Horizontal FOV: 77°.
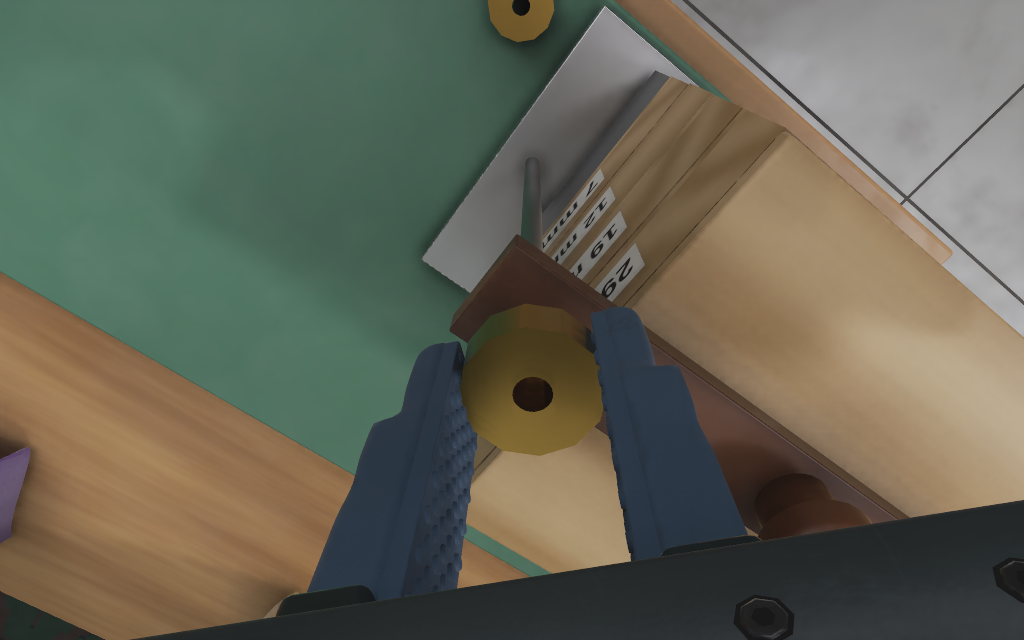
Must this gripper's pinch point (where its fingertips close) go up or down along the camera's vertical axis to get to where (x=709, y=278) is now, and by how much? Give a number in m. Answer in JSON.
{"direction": "up", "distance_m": 0.021}

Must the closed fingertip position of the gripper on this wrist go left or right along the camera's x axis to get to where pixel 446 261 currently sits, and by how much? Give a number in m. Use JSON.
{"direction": "left", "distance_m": 0.043}

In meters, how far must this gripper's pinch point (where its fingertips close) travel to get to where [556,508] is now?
0.076

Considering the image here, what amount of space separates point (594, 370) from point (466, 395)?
0.028 metres

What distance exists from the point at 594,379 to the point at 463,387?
0.091 ft

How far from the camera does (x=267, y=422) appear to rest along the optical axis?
1.445 feet

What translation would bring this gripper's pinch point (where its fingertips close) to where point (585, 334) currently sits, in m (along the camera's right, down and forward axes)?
(0.011, -0.007, -0.012)

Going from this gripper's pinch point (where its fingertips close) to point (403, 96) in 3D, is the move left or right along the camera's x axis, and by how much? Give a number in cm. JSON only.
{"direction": "left", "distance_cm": 6.3}

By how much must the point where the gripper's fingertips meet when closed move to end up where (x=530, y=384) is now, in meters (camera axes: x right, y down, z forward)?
(-0.001, 0.005, -0.001)

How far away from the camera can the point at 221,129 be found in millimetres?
358

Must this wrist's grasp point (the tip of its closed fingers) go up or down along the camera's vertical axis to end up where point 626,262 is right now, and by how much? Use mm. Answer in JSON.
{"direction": "up", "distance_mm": 28}

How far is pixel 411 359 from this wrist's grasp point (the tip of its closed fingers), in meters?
0.273

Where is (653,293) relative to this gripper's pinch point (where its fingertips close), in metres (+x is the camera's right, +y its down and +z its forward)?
(0.033, -0.017, 0.024)

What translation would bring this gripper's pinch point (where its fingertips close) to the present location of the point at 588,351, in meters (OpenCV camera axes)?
(0.011, -0.004, -0.019)

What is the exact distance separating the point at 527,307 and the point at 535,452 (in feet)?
0.107

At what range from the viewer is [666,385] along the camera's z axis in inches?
4.38

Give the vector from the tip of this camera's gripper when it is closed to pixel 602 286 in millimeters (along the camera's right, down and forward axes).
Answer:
(24, -21, 55)

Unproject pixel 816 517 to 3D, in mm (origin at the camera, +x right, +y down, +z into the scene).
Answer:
(77, 50, 165)

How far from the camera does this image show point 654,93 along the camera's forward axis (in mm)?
300

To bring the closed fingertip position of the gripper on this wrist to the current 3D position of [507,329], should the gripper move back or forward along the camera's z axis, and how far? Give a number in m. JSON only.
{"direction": "back", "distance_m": 0.018}
